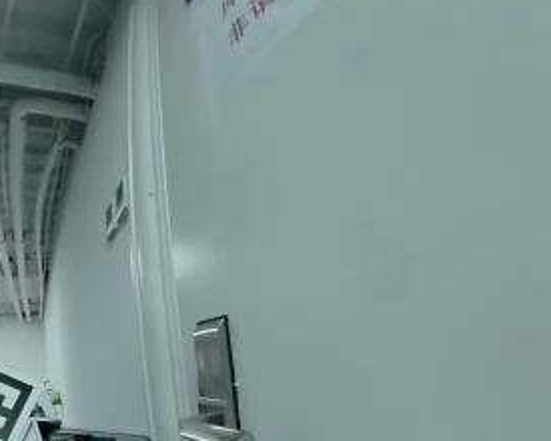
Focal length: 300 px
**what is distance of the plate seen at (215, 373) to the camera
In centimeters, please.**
From the lens, the plate seen at (215, 373) is about 31.9cm away.

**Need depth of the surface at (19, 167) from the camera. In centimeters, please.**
The camera sees the surface at (19, 167) at a depth of 135.2cm.

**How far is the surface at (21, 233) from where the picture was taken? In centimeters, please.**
The surface at (21, 233) lies at roughly 190.2cm from the camera.

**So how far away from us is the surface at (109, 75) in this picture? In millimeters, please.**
The depth of the surface at (109, 75) is 1014mm.

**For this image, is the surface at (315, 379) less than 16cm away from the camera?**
no

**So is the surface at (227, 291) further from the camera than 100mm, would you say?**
yes

